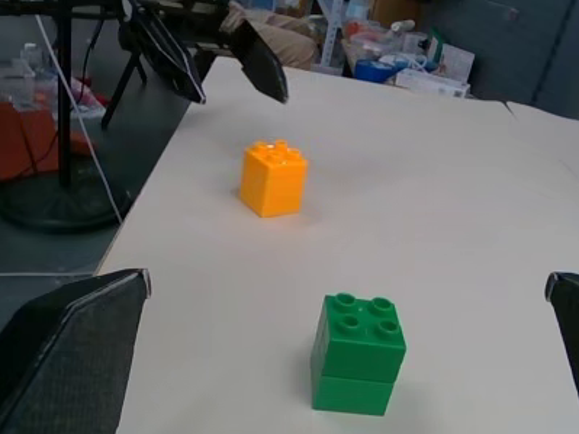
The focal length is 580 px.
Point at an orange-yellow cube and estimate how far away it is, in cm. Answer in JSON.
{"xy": [274, 169], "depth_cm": 36.0}
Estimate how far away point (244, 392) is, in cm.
24.2
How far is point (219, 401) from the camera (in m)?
0.236
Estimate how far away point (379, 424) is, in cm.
24.0
